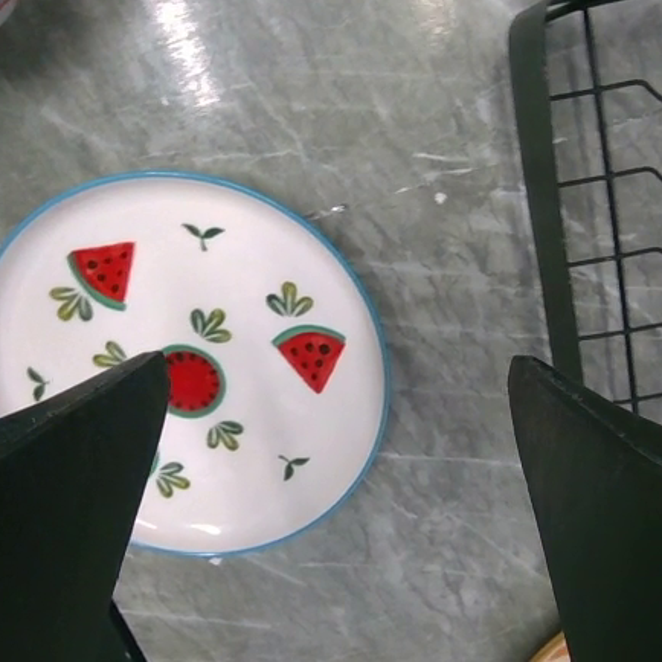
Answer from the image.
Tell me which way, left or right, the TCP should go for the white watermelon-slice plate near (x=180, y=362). Left
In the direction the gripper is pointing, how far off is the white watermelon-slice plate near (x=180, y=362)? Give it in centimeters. 8.6 centimeters
